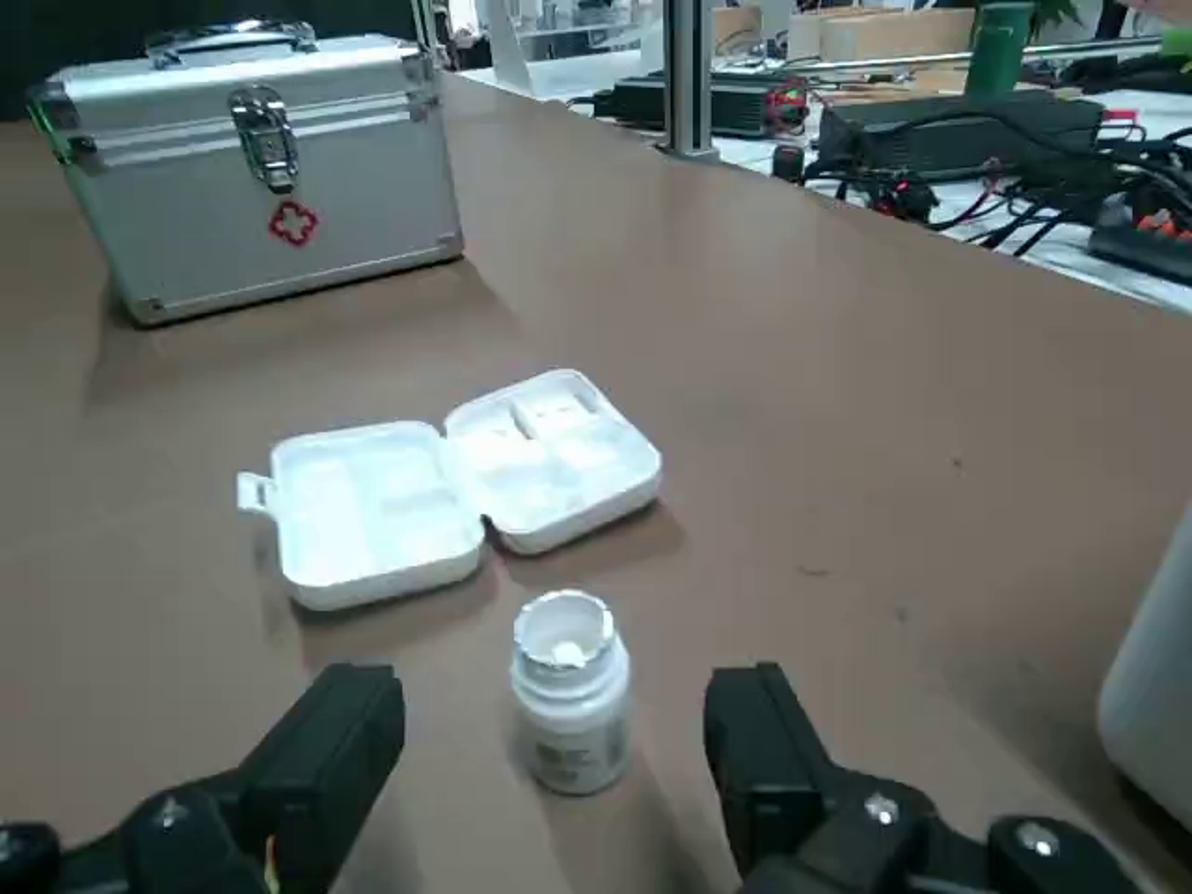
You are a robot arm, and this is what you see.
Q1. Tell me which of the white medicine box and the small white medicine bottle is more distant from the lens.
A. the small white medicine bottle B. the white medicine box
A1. B

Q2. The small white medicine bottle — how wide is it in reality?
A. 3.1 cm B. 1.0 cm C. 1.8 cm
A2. A

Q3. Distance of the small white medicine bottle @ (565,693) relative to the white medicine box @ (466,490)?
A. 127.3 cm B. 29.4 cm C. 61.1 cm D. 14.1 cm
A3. D

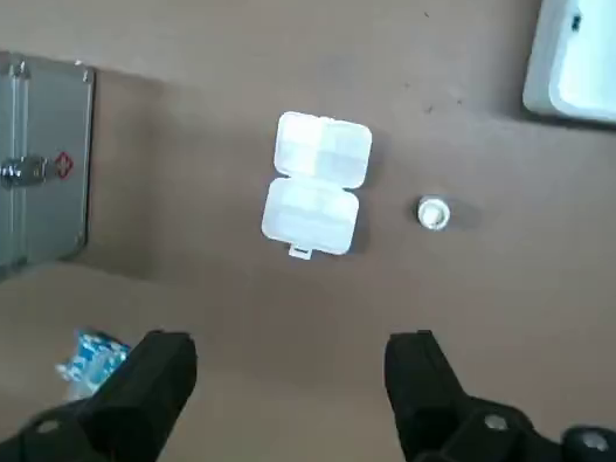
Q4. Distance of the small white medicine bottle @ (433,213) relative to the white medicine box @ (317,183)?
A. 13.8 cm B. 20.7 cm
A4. A

